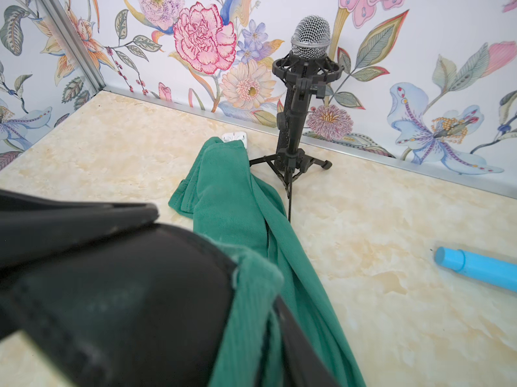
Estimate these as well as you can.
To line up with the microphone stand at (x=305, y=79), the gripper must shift right.
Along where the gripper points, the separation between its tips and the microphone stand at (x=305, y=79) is 0.22 m.
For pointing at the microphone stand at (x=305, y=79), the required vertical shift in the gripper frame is up.
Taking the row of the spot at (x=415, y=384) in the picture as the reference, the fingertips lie above it.
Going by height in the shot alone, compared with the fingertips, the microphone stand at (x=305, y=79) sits higher.
